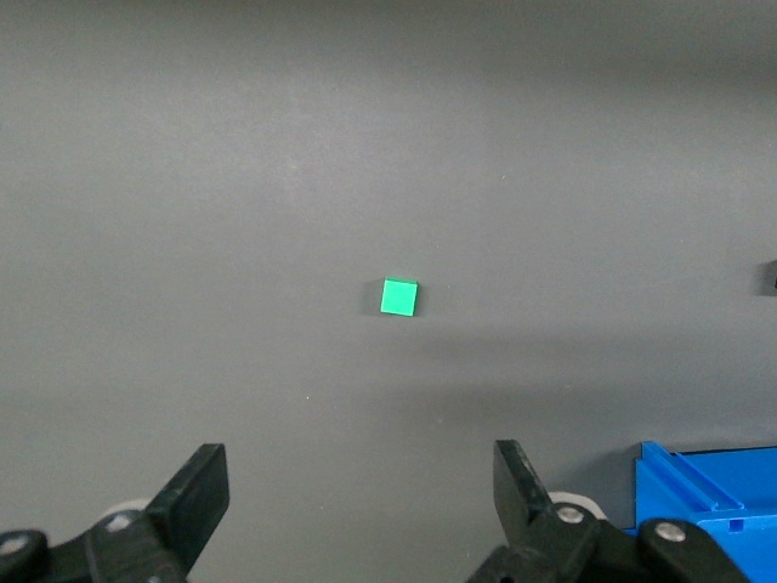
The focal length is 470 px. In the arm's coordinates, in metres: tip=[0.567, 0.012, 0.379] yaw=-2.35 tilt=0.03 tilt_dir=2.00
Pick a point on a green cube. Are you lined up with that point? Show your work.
Green cube: at (401, 292)
Going straight down, the gripper lands at: (387, 313)
Offset right in the picture ≈ 0.016 m
Offset up in the picture ≈ 0.024 m
Picture right, in the arm's axes = (cos(yaw), sin(yaw)) = (cos(-2.35), sin(-2.35)) = (-0.703, -0.711)
Picture up, in the arm's axes = (-sin(yaw), cos(yaw)) = (0.711, -0.703)
Move = offset right · picture right + offset up · picture up = 0.016 · (-0.703, -0.711) + 0.024 · (0.711, -0.703) = (0.006, -0.028) m
New position = tip + move = (0.567, 0.012) + (0.006, -0.028) = (0.573, -0.016) m
Distance to move = √(0.006² + (-0.028)²) = 0.029 m
Lined up (within 0.02 m)? 0.029 ≥ 0.02, so no
